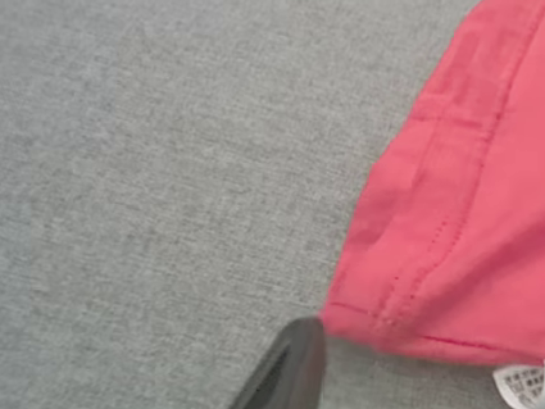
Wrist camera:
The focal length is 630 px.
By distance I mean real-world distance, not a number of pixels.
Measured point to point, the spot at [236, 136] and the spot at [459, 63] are 8 cm apart.
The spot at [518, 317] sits 14 cm from the camera.
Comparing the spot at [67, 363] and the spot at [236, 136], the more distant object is the spot at [236, 136].
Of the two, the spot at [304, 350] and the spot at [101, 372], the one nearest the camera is the spot at [304, 350].
